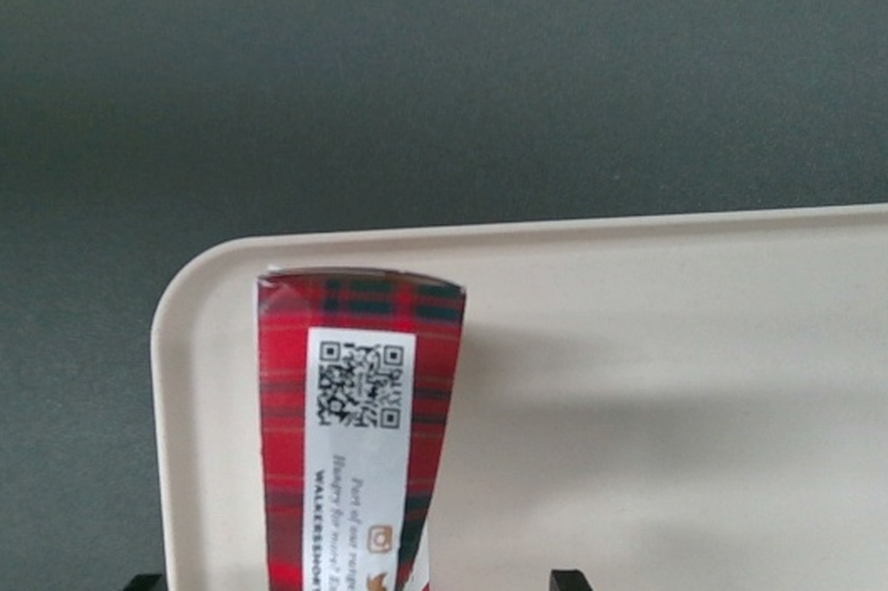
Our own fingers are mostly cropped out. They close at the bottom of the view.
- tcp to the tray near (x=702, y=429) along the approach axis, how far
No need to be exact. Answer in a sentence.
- In the pointing direction, the distance still to close between the jaws and the tray near (x=702, y=429) is 7 centimetres.
